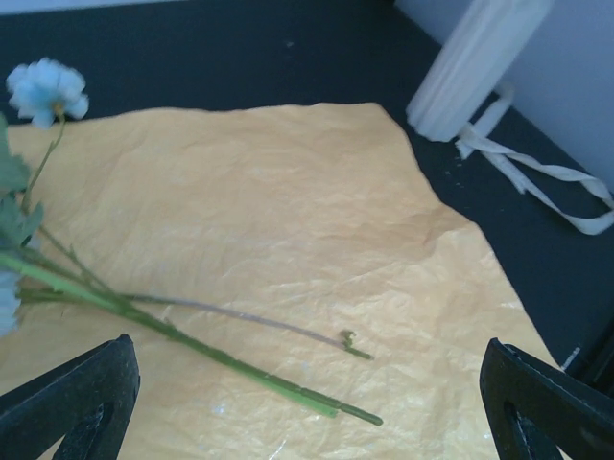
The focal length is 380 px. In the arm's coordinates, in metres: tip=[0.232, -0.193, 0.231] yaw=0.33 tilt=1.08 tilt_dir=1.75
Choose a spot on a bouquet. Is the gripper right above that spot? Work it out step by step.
Bouquet: at (45, 90)
Going straight down, the gripper lands at: (229, 448)
Error right in the picture ≈ -0.216 m
Error up in the picture ≈ 0.283 m
Picture right, in the arm's axes = (cos(yaw), sin(yaw)) = (cos(0.33), sin(0.33)) = (0.946, 0.324)
Picture up, in the arm's axes = (-sin(yaw), cos(yaw)) = (-0.324, 0.946)
Move = error right × picture right + error up × picture up = -0.216 × (0.946, 0.324) + 0.283 × (-0.324, 0.946) = (-0.296, 0.198) m
Goal = tip + move = (0.232, -0.193) + (-0.296, 0.198) = (-0.064, 0.005) m
Length of the move = √((-0.296)² + 0.198²) = 0.356 m
Lined up (within 0.02 m)? 0.356 ≥ 0.02, so no
